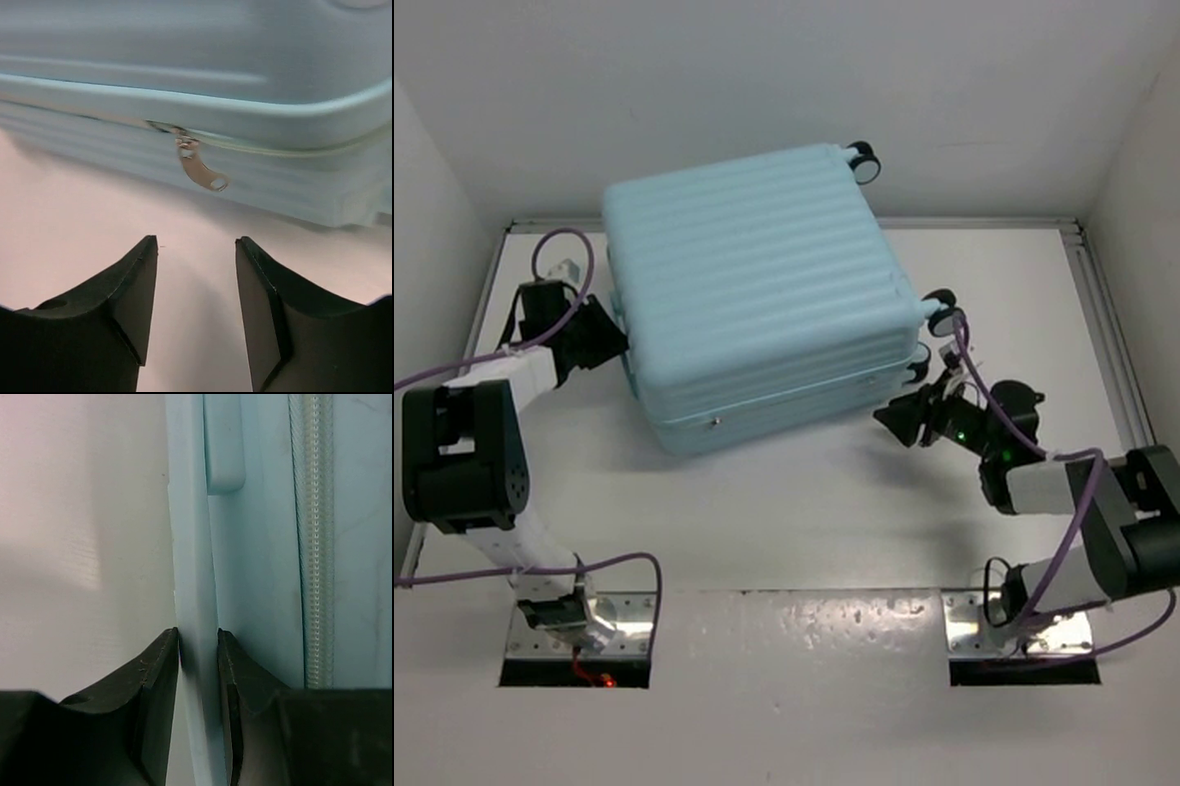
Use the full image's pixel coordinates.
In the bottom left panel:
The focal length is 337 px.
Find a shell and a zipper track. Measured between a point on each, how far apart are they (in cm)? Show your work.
Shell: pixel (193, 562), depth ≈ 12.5 cm
Zipper track: pixel (317, 536), depth ≈ 9.9 cm
Difference in the image plane ≈ 3.8 cm
Depth difference = 12.5 - 9.9 = 2.6 cm
Total distance = √(difference in the image plane² + depth difference²) = √(3.8² + 2.6²) = 4.6 cm
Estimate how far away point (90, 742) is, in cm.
5.0
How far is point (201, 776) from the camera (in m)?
0.15
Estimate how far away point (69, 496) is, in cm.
17.2
